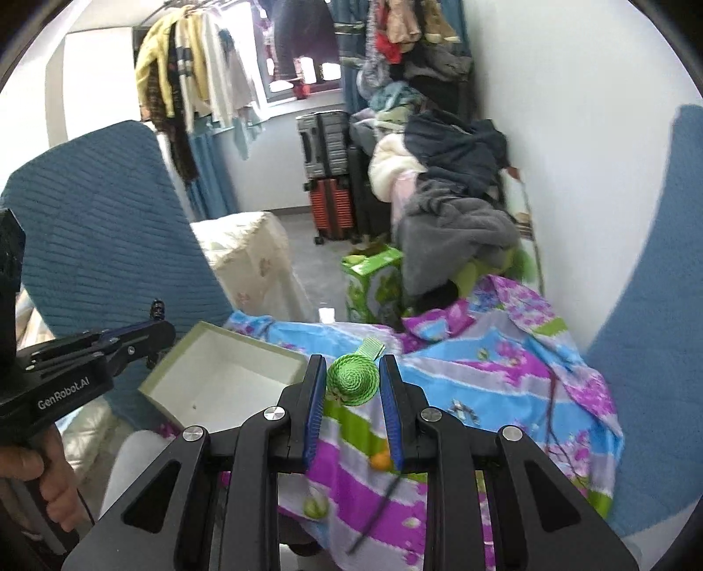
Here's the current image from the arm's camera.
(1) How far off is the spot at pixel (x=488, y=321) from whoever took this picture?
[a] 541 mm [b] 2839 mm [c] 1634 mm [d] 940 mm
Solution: [a] 541 mm
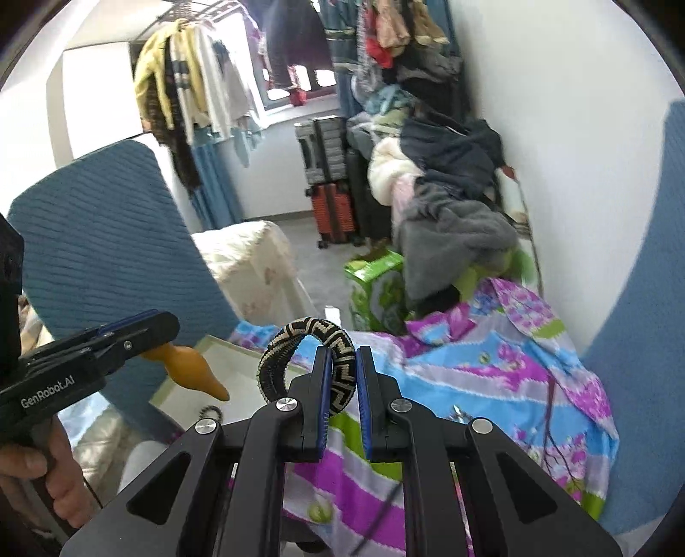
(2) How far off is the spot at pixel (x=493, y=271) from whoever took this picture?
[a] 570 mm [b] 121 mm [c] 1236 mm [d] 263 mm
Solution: [a] 570 mm
